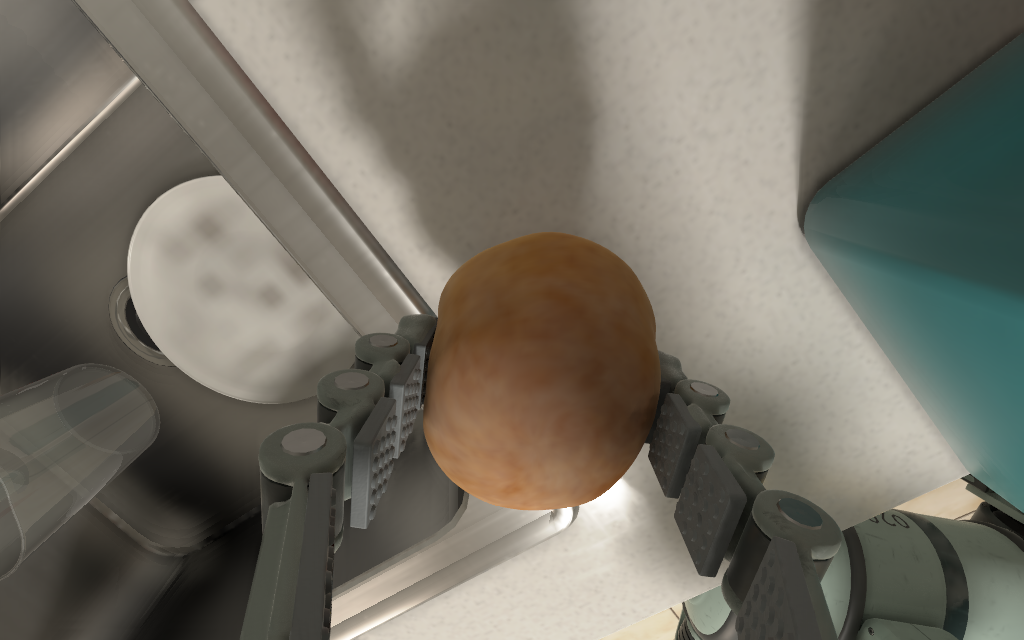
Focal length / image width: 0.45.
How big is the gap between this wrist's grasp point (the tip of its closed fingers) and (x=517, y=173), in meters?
0.107

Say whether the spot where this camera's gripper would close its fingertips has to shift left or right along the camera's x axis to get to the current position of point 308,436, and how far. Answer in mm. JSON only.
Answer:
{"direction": "left", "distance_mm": 46}

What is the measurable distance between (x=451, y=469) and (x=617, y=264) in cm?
7.7

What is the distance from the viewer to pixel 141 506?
1.639 ft

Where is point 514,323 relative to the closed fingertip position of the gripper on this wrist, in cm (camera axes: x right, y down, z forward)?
(-0.7, -2.0, -2.6)

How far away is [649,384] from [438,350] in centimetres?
5.8

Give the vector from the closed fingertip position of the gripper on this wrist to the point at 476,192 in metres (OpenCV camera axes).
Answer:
(-0.024, -0.078, 0.067)

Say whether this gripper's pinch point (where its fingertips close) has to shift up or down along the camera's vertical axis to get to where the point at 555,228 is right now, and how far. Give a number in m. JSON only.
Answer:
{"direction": "up", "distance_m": 0.063}

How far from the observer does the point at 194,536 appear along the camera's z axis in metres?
0.512

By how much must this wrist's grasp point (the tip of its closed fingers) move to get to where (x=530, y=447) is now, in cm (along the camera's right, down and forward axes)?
(-0.3, 1.3, -2.3)

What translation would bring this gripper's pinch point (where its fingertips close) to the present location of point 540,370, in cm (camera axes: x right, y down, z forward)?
(-0.1, -0.8, -2.9)

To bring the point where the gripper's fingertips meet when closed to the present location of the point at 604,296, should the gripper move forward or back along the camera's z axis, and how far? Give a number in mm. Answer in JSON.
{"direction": "back", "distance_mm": 21}

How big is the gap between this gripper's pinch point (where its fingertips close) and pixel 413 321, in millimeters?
44

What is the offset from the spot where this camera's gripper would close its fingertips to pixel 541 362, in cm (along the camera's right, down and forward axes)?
(0.0, -1.0, -2.9)

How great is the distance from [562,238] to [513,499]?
0.255 feet

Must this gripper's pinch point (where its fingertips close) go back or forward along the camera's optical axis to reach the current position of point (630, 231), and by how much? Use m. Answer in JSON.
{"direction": "forward", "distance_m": 0.072}

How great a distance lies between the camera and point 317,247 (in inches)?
8.81

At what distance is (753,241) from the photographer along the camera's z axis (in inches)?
8.66

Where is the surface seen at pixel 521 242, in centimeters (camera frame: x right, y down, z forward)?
(0.3, -2.3, 14.2)

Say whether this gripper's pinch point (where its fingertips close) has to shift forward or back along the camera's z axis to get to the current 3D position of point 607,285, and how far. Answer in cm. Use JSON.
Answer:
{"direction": "back", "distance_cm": 1.8}
